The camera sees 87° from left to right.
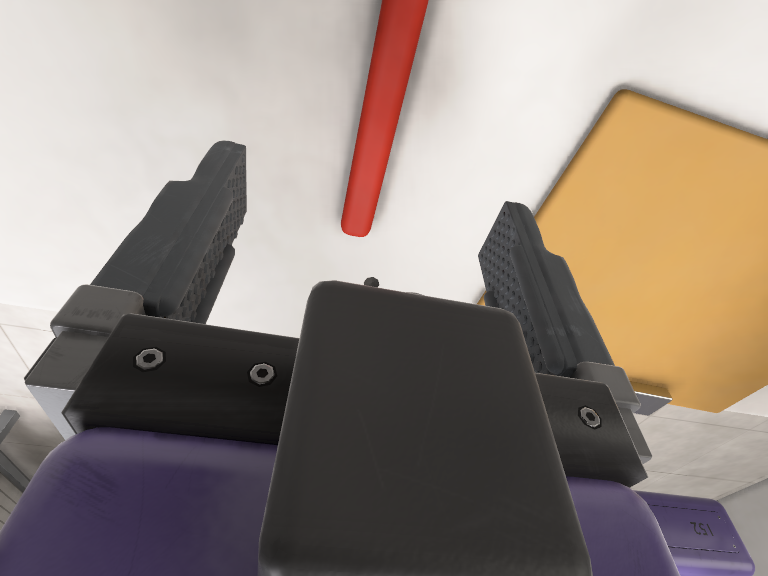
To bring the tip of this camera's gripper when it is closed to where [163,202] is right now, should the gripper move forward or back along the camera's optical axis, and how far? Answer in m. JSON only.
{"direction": "back", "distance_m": 0.048}

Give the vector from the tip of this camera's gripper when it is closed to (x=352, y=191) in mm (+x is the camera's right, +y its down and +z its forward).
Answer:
(-13, -20, 61)

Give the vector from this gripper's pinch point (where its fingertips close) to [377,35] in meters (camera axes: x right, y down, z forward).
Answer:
(0.001, -0.073, 0.012)

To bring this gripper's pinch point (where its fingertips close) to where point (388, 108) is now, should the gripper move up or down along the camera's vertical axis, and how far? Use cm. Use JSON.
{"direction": "up", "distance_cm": 5.0}

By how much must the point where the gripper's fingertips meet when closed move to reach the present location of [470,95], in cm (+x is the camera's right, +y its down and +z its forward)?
(4.5, -6.0, 3.9)

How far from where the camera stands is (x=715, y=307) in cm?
28.1

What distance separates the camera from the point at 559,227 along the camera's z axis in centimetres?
23.6

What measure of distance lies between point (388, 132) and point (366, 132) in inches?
0.41

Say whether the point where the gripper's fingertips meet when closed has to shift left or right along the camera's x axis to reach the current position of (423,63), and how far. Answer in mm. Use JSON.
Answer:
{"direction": "right", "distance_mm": 22}

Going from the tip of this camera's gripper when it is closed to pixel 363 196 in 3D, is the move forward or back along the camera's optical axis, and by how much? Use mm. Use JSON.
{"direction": "forward", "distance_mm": 62}

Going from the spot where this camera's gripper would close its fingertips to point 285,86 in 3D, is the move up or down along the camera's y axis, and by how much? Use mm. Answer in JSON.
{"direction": "up", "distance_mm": 64}

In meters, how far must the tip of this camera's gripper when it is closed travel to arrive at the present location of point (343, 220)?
0.078

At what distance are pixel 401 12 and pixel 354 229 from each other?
107mm

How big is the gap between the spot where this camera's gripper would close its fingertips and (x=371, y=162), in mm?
57

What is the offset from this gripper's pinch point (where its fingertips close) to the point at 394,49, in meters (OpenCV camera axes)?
(0.008, -0.067, 0.013)

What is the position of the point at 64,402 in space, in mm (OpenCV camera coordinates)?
(-57, 20, 72)

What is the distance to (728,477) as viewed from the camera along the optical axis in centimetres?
261.1

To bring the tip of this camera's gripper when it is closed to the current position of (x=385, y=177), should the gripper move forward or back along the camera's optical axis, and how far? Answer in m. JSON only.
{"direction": "forward", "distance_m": 0.069}

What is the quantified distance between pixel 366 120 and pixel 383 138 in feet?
0.038

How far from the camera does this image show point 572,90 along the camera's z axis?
191 millimetres
